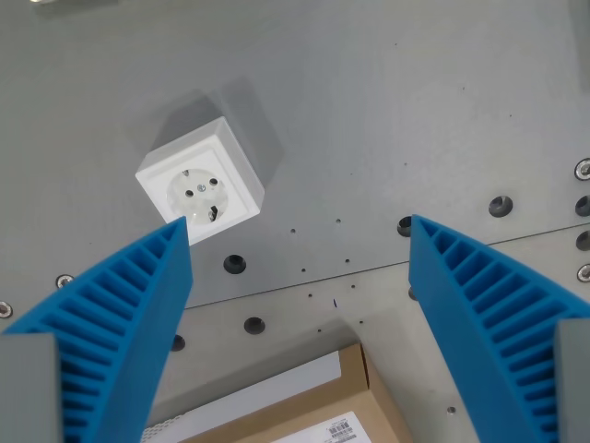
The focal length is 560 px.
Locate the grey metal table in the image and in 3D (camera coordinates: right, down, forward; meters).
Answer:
(386, 101), at (0.062, -0.088, 0.391)

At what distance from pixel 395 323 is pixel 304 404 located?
0.10 meters

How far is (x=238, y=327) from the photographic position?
0.47 m

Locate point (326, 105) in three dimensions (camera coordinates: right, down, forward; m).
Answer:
(0.020, -0.085, 0.392)

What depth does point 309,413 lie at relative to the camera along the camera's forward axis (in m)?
0.43

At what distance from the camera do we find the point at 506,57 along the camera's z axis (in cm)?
38.0

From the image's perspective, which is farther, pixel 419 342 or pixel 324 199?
pixel 419 342

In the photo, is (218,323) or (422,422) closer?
(218,323)

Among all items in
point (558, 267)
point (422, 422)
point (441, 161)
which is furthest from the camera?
point (422, 422)

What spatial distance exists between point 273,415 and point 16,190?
26.1cm

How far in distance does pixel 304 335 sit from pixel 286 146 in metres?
0.17

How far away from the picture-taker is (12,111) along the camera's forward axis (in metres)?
0.39

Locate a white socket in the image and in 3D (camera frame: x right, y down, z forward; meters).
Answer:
[201, 182], at (-0.066, -0.031, 0.380)

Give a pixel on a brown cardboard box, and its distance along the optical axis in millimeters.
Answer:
(312, 405), 436 millimeters

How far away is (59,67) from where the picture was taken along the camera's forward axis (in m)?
0.38

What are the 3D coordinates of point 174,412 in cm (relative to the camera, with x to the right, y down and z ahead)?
(-11.3, 16.9, 51.2)

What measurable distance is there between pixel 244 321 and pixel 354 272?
0.10m

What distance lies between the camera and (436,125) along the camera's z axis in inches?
15.74

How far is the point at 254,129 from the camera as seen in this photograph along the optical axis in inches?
15.70

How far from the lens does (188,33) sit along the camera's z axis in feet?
1.21
